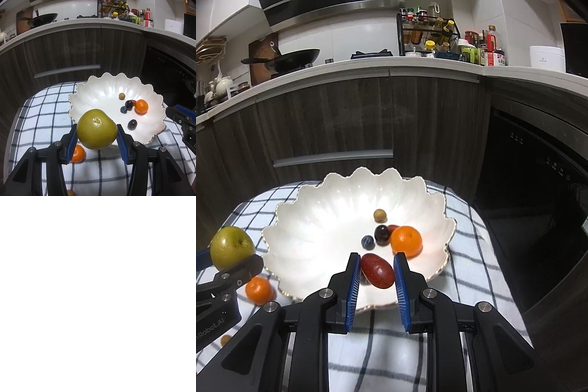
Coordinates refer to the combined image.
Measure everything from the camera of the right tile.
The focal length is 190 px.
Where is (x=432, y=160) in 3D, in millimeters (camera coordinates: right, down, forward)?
(179, -155, 793)

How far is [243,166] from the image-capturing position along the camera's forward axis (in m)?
0.76

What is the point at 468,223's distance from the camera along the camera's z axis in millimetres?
318

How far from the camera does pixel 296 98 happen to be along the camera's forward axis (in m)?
0.61

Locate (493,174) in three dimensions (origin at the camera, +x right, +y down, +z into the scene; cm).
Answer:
(41.0, -9.2, 67.0)

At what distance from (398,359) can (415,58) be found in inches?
30.45

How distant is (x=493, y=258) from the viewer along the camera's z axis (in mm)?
252

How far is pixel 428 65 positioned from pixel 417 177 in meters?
0.50

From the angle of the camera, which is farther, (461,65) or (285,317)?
(461,65)

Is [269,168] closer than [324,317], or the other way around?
[324,317]

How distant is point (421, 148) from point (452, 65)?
0.37m

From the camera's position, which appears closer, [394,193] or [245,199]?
[394,193]

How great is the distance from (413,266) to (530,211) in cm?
44.1

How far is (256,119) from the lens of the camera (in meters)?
0.63

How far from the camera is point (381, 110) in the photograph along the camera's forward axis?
665mm

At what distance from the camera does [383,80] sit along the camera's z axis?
23.47 inches

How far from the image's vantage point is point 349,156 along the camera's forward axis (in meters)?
0.77

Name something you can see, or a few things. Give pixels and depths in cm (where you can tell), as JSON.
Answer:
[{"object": "red oval fruit", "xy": [377, 270], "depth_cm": 10.9}, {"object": "dishwasher", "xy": [540, 196]}, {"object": "blueberry", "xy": [367, 241], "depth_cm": 27.4}, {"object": "small tan fruit", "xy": [379, 215], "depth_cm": 32.1}, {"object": "apple", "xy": [231, 246], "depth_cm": 10.7}]
